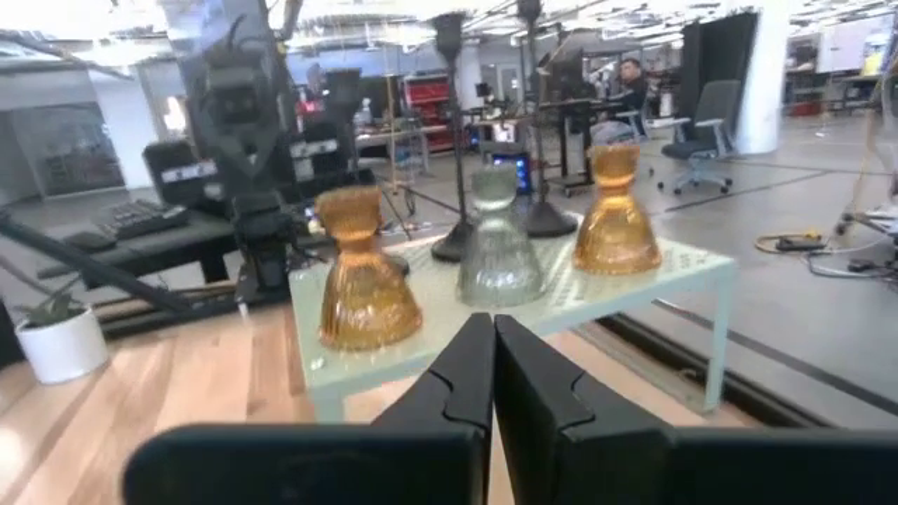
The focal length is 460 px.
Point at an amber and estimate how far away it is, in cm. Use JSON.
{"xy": [369, 307], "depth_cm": 28.1}
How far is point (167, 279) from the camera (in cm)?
92.1
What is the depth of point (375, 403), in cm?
45.2
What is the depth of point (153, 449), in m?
0.036
